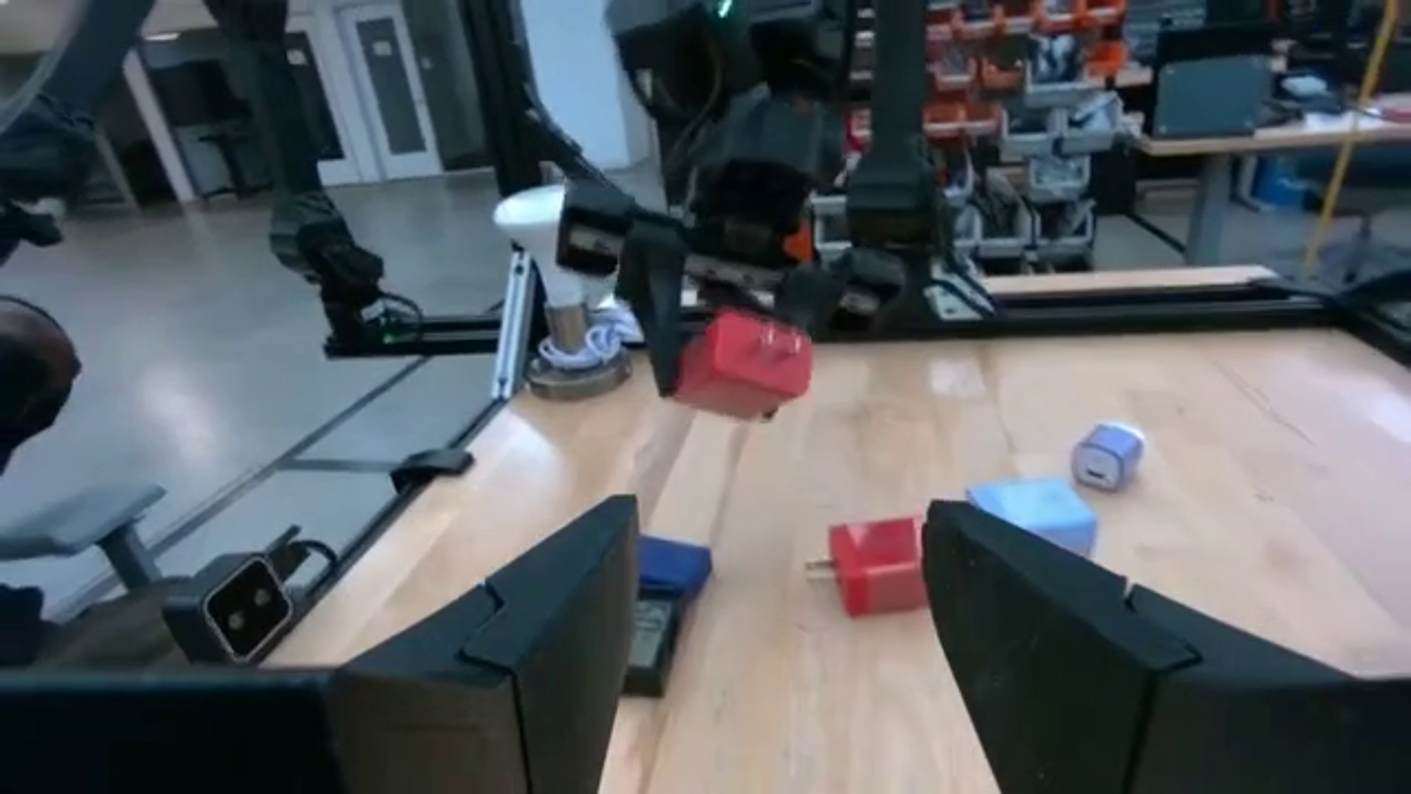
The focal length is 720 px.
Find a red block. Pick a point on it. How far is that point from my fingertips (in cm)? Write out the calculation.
Where the fingertips would meet: pixel (780, 523), depth ≈ 10.9 cm
Red block: pixel (746, 362), depth ≈ 30.2 cm
Ahead = object depth − fingertip depth = 30.2 − 10.9 = 19.3 cm
Right of the fingertips ≈ 0.4 cm
Down from the fingertips ≈ -3.5 cm
Straight-line distance = √(ahead² + right² + down²) = √(19.3² + 0.4² + (-3.5)²) = 19.6 cm
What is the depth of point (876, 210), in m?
0.625
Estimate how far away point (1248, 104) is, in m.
1.811
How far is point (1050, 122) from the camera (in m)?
1.989
